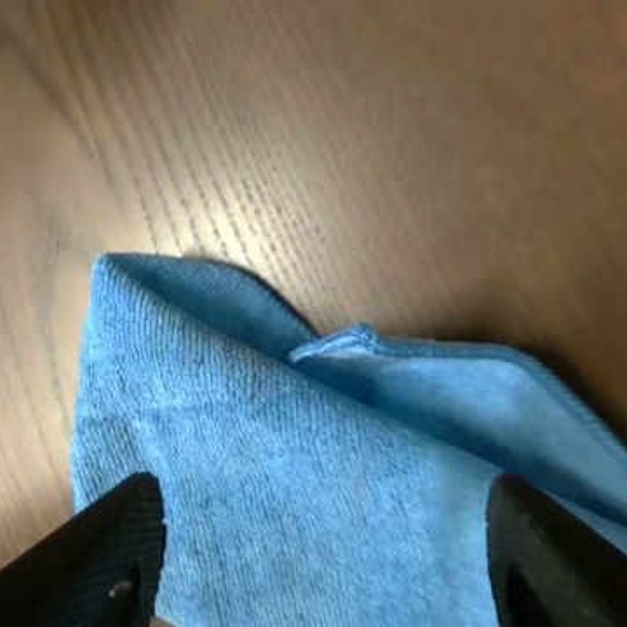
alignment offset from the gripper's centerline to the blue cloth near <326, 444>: 0.002 m to the right and 0.038 m down
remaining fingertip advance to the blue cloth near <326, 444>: 0.068 m
